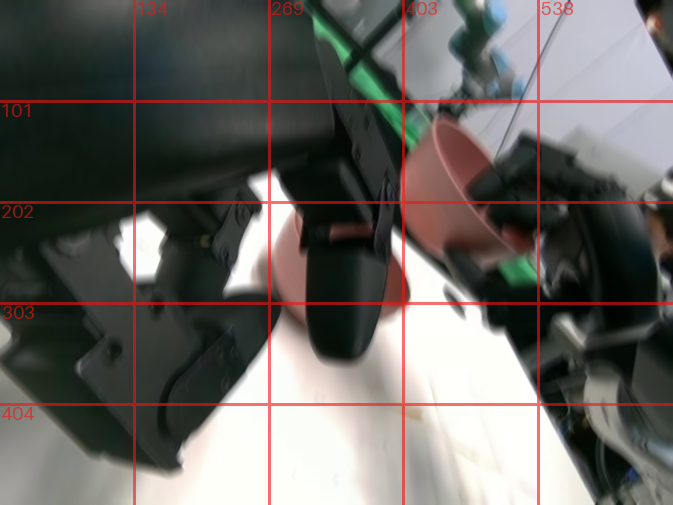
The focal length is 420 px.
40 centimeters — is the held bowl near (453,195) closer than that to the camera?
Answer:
Yes.
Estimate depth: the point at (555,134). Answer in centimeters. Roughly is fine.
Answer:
217
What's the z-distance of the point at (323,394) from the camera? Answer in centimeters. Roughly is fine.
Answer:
30
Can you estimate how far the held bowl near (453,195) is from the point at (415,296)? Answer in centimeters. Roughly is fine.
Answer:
36
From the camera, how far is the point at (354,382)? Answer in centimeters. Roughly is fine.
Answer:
34
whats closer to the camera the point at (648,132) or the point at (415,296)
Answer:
point at (415,296)
